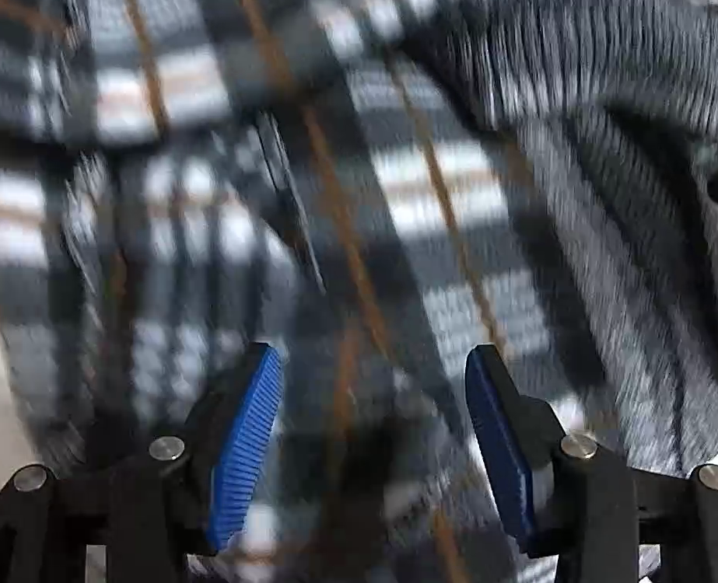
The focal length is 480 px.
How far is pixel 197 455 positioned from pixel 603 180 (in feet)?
0.619

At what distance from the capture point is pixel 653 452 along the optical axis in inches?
6.61

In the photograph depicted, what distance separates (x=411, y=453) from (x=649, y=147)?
170 millimetres

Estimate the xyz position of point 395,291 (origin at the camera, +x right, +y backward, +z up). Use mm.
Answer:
(12, -160, 0)

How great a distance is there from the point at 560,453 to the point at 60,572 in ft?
0.282

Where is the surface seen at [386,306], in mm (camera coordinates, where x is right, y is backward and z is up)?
(9, -159, -5)

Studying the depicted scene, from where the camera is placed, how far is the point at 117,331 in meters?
0.142

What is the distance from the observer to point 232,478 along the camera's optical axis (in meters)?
0.080

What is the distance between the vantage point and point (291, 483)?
143mm

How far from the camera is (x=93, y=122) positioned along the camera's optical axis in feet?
0.454

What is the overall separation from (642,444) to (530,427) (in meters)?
0.123

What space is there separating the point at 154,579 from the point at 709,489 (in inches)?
3.42

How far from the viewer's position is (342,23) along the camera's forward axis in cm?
14.6

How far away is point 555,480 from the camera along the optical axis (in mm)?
74

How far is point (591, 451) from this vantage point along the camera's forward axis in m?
0.075

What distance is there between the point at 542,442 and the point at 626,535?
1.10 inches

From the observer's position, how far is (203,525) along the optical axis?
0.066 metres

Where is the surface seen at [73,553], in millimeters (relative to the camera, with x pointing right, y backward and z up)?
(-48, -63, -46)
